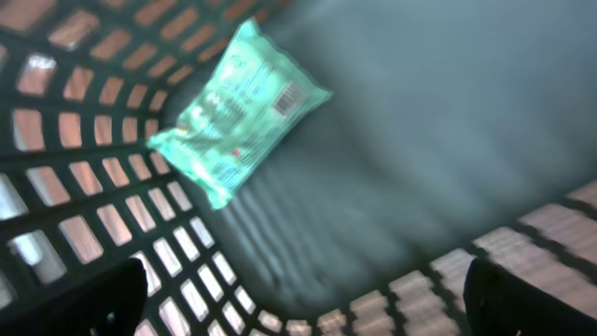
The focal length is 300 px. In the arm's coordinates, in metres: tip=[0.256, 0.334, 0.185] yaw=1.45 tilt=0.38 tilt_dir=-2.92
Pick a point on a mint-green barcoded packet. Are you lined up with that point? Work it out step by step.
Mint-green barcoded packet: pixel (259, 93)
Going straight down, the gripper lands at: (324, 190)
Offset right in the picture ~ -0.050 m
Offset up in the picture ~ 0.077 m
Picture right, in the arm's axes = (cos(yaw), sin(yaw)) = (cos(1.45), sin(1.45)) = (0.121, 0.993)
Picture up, in the arm's axes = (-sin(yaw), cos(yaw)) = (-0.993, 0.121)
Move = offset right * picture right + offset up * picture up = -0.050 * (0.121, 0.993) + 0.077 * (-0.993, 0.121) = (-0.083, -0.040) m
Goal = tip + move = (0.256, 0.334) + (-0.083, -0.040) = (0.173, 0.294) m
Distance to move = sqrt((-0.083)**2 + (-0.040)**2) = 0.092 m
Lined up (within 0.02 m)? 0.092 >= 0.02, so no
